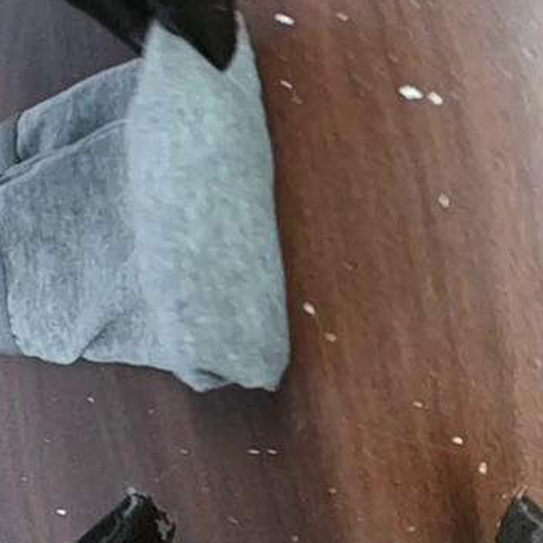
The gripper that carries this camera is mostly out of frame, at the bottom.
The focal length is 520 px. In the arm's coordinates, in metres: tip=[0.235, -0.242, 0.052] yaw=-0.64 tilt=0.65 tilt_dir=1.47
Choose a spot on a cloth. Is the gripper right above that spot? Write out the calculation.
Cloth: at (112, 238)
Where the gripper would land: (382, 475)
Gap right in the picture ≈ -0.076 m
Gap up in the picture ≈ 0.064 m
Picture right, in the arm's axes = (cos(yaw), sin(yaw)) = (cos(-0.64), sin(-0.64)) = (0.802, -0.597)
Picture up, in the arm's axes = (-sin(yaw), cos(yaw)) = (0.597, 0.802)
Move = gap right · picture right + gap up · picture up = -0.076 · (0.802, -0.597) + 0.064 · (0.597, 0.802) = (-0.023, 0.097) m
New position = tip + move = (0.235, -0.242) + (-0.023, 0.097) = (0.212, -0.145) m
Distance to move = √((-0.023)² + 0.097²) = 0.100 m
Lined up (within 0.02 m)? 0.100 ≥ 0.02, so no
